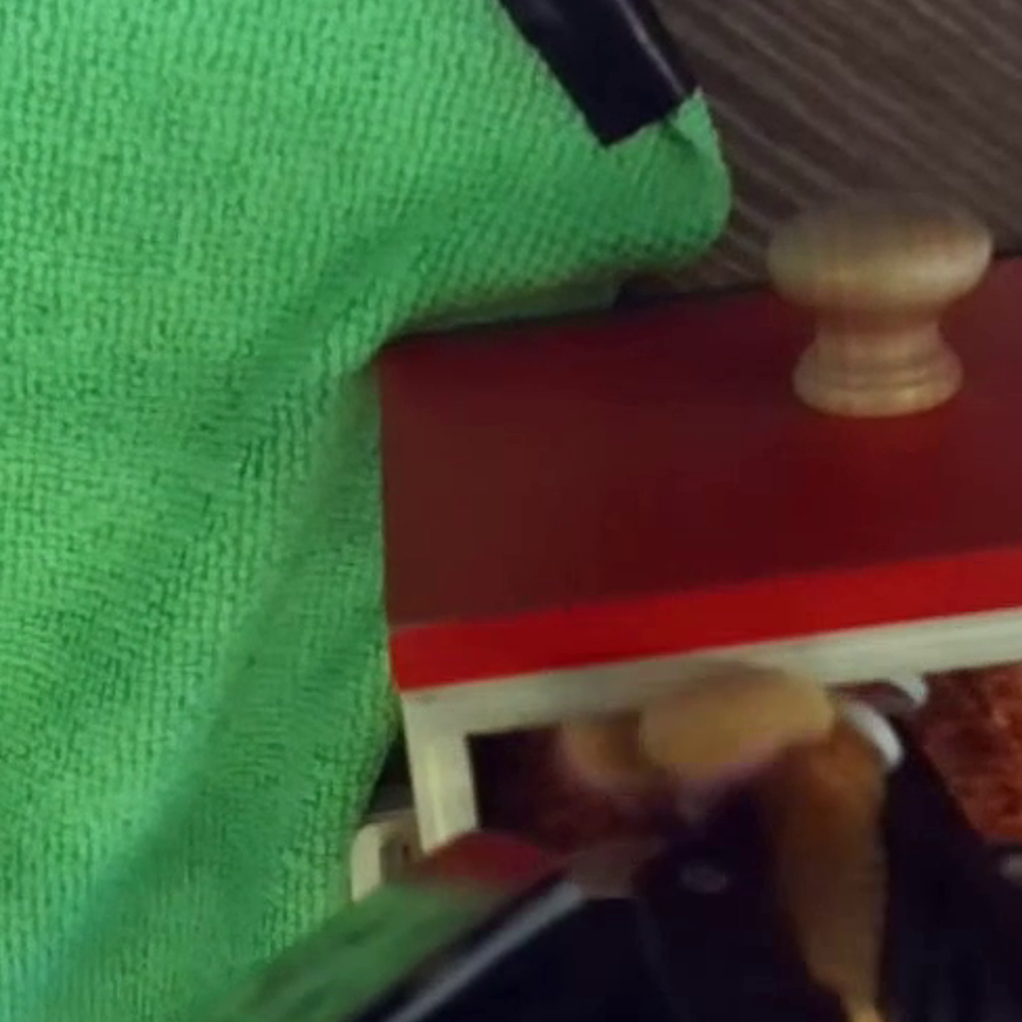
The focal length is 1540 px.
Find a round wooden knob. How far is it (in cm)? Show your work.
Position in the image: (878, 260)
Endpoints: (880, 200), (880, 415)
Size in pixels = 415 − 200 = 215 px
Real size ≈ 2.2 cm
Depth = focal length × real size / size in pixels = 1540 × 2.2 / 215 = 15.8 cm
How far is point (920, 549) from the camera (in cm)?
13.8
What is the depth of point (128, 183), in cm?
19.9
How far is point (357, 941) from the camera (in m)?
0.118
